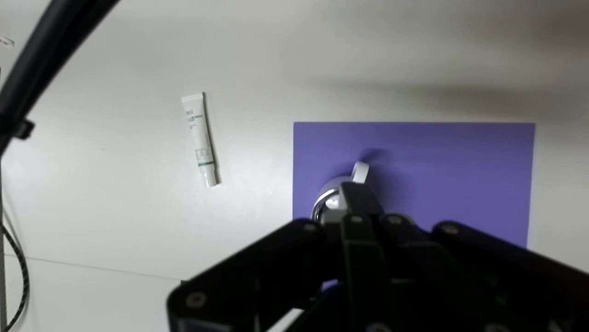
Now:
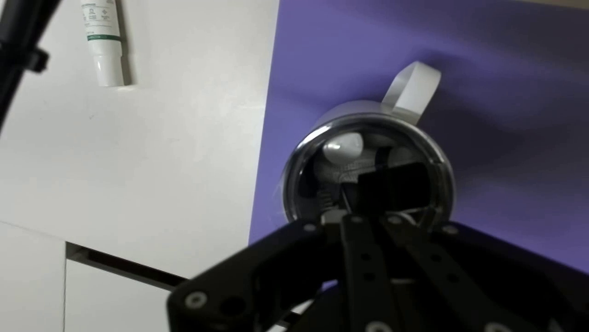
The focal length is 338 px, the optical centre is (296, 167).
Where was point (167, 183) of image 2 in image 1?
[241, 235]
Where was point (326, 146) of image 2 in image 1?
[326, 202]
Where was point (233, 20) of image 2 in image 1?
[271, 146]
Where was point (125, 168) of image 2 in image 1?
[217, 230]
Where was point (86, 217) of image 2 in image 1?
[193, 263]
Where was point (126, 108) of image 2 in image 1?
[216, 197]
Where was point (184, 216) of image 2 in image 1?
hidden
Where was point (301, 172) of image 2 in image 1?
[317, 215]
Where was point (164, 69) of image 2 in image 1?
[237, 174]
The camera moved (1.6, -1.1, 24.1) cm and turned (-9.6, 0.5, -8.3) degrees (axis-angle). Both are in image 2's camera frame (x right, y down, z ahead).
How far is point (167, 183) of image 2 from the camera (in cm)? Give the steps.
Same point in image 1: (241, 235)
Lens distortion: small
With the camera's turn undone = (241, 235) rotated by (9.6, -0.5, 8.3) degrees = (234, 169)
Disparity in x = 234 − 167 = 67 px
Pixels from centre = 234 − 296 = -62 px
Depth = (focal length × move right − pixels from centre × move ahead) ÷ disparity = (338 × 1.6 − (-62) × 24.1) ÷ 67 = (540.8 − (-1494.2)) ÷ 67 = 2035 ÷ 67 = 30.4 cm
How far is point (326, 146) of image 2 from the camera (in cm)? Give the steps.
Same point in image 1: (326, 202)
Lens distortion: small
With the camera's turn undone = (326, 202) rotated by (9.6, -0.5, 8.3) degrees = (322, 149)
Disparity in x = 322 − 326 = -4 px, too small to triangulate
Estimated depth ≈ 17.2 cm
